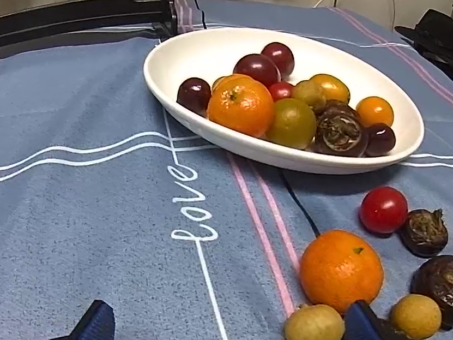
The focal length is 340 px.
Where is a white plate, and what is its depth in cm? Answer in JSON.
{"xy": [198, 53], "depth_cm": 32.0}
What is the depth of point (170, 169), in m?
0.218
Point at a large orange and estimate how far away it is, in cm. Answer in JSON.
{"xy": [240, 103], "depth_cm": 19.6}
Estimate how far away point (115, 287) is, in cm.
15.7
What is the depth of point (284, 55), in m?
0.300
